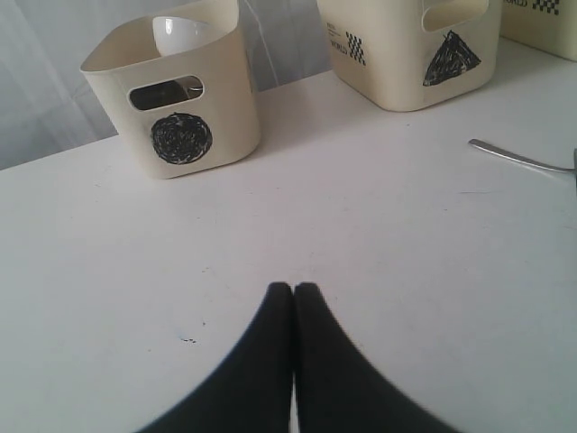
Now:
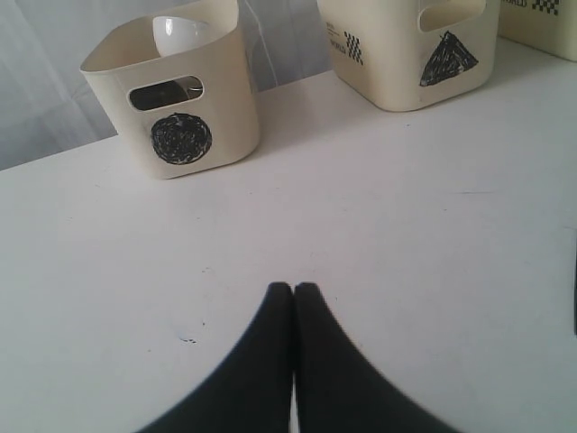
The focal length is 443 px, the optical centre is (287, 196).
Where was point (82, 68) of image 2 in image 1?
[82, 68]
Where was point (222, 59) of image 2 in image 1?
[222, 58]
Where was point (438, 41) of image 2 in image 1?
[441, 40]
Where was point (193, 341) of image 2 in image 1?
[193, 341]
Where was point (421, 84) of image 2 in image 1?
[424, 84]
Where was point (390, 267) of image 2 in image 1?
[393, 267]
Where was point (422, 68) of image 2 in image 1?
[425, 67]
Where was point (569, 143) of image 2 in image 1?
[572, 143]
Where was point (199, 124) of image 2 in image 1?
[200, 124]
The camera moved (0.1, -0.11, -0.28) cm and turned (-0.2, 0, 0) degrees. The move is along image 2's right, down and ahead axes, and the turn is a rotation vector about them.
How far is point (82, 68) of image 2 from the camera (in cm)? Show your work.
Match in image 1: (82, 68)
Lens distortion: small
Without the rotation = (82, 68) rotated by (0.2, 0, 0) degrees = (82, 66)
Shift in y = 66 - 68 = -2 px, too small to triangulate
Depth by eye ≈ 46.7 cm
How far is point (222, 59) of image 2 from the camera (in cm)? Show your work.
Match in image 1: (222, 58)
Lens distortion: small
Without the rotation = (222, 58) rotated by (0.2, 0, 0) degrees = (222, 56)
Shift in y = 56 - 59 = -3 px, too small to triangulate
Depth by eye ≈ 44.9 cm
